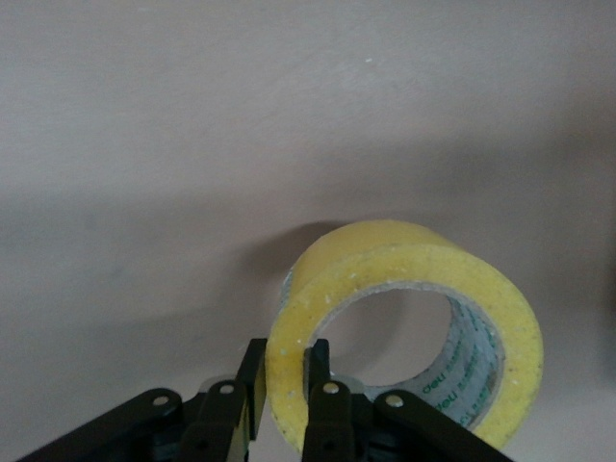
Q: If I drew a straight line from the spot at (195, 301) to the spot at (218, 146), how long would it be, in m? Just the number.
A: 0.092
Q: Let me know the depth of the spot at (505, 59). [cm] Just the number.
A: 22.6
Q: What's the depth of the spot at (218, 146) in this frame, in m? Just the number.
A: 0.205
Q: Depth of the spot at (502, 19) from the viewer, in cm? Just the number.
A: 22.0
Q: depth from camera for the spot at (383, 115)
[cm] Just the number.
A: 21.9
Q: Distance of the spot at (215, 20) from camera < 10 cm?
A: no
